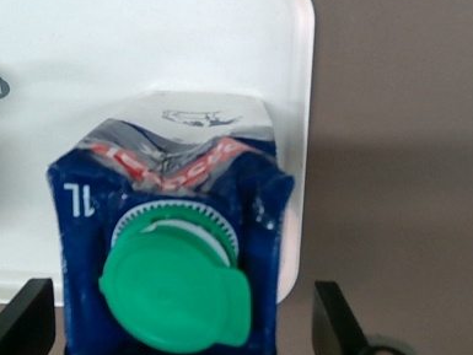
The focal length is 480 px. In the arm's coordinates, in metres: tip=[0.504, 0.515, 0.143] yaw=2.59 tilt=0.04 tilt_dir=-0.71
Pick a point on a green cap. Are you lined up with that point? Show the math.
Green cap: pixel (176, 291)
Going straight down, the gripper lands at: (188, 296)
Offset right in the image: about 0.003 m
Offset up in the image: about 0.029 m
Image right, in the arm's axes = (cos(yaw), sin(yaw)) = (cos(2.59), sin(2.59)) = (-0.852, 0.524)
Image up, in the arm's axes = (-sin(yaw), cos(yaw)) = (-0.524, -0.852)
Move = offset right * image right + offset up * image up = 0.003 * (-0.852, 0.524) + 0.029 * (-0.524, -0.852) = (-0.018, -0.023) m
Target = tip + move = (0.504, 0.515) + (-0.018, -0.023) = (0.486, 0.492) m
Length of the move = sqrt((-0.018)^2 + (-0.023)^2) = 0.029 m
Lined up (within 0.02 m)? 0.029 >= 0.02, so no
